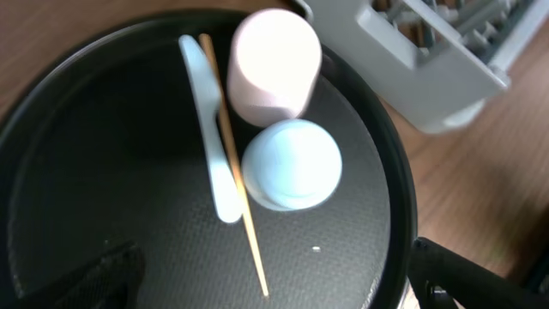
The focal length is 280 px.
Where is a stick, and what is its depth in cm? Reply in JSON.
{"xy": [204, 39], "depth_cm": 25.4}
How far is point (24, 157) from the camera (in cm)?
23.3
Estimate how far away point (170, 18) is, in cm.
24.5
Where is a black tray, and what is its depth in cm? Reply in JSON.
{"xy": [105, 185], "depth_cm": 23.9}
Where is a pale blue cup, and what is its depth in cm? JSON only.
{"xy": [292, 164], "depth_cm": 17.3}
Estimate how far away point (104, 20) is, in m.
0.256
